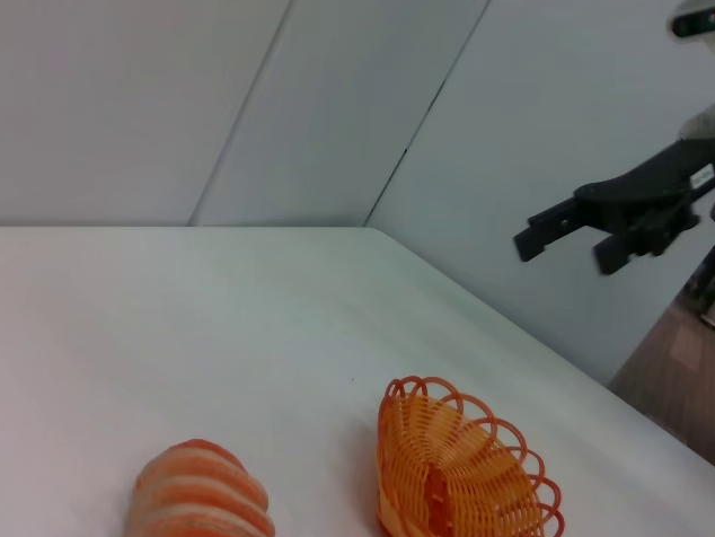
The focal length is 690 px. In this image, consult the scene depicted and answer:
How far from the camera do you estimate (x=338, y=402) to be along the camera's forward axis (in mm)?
489

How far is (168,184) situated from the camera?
0.582 meters

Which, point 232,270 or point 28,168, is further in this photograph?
point 232,270

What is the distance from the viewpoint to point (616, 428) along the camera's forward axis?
2.395ft

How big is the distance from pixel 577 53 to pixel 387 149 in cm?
25.7

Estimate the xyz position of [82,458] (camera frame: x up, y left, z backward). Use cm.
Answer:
(-9.0, 12.9, -32.5)

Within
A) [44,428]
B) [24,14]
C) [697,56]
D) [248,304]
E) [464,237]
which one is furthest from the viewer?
[464,237]

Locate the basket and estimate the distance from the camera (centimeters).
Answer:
(464, 473), 41.2 centimeters

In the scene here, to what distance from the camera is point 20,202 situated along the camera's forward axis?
1.541 ft

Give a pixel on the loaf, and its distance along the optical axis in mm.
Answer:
[204, 494], 283 mm

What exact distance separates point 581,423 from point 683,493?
0.361 ft

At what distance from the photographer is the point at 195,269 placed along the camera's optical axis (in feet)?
1.852

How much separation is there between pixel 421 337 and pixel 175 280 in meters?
0.261

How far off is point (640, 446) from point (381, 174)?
46.0 centimetres

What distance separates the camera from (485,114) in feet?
2.972

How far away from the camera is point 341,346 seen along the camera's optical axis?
1.875 ft

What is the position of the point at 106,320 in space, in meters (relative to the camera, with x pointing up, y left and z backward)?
(-0.033, 0.158, -0.434)

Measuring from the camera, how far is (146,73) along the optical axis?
492 millimetres

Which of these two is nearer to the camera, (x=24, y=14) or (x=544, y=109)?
(x=24, y=14)
